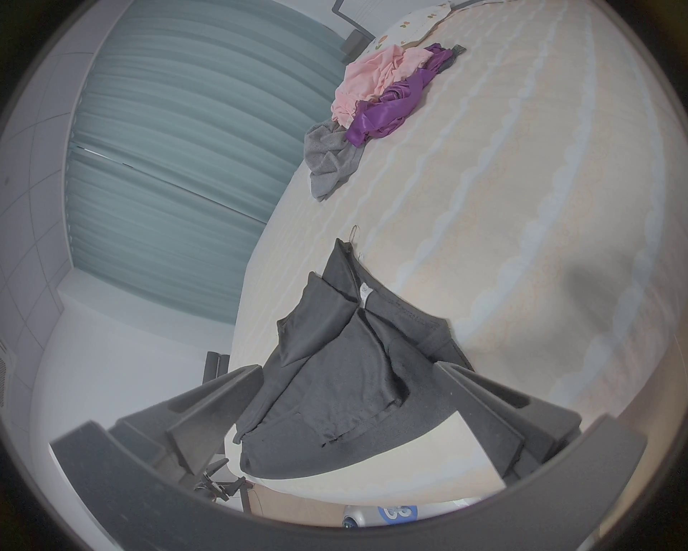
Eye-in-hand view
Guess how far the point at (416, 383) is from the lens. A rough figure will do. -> Roughly 12 centimetres.
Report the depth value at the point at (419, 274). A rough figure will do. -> Roughly 16 centimetres.
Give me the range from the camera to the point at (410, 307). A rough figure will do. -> Roughly 16 centimetres.
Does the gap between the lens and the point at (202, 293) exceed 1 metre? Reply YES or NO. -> YES.
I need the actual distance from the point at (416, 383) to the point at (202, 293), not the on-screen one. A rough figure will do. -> Roughly 259 centimetres.
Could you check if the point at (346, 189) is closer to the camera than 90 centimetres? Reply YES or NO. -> YES.
